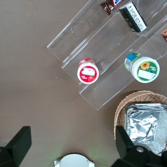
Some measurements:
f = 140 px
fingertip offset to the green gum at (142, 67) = 13.3 centimeters to the right, 5.4 centimeters up, 15.2 centimeters forward
